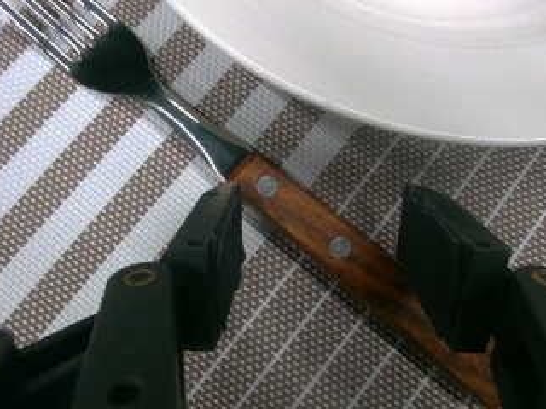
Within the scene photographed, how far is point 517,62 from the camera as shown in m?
0.095

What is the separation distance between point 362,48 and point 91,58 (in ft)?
0.288

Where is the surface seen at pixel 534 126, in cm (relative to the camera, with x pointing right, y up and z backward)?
(6.2, 1.8, -8.5)

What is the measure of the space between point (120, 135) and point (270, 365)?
0.087m

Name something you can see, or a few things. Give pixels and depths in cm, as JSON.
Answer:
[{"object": "fork handle", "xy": [331, 246], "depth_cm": 10.1}]

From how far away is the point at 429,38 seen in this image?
0.100 meters

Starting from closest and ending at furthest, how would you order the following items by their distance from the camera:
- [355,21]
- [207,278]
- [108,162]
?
[207,278] → [355,21] → [108,162]

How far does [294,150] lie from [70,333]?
79mm

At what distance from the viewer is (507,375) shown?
6.1cm

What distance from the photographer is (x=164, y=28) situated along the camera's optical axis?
12.5 cm

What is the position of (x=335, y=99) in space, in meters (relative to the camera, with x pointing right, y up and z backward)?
(0.015, 0.024, -0.085)

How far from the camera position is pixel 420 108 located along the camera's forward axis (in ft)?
0.285

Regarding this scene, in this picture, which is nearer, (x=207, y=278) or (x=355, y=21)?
(x=207, y=278)

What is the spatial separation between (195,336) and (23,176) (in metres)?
0.087

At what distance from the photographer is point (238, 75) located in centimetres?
12.3

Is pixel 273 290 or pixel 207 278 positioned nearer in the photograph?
pixel 207 278

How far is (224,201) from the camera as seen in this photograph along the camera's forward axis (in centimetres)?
8.6

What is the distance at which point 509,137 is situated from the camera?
84mm
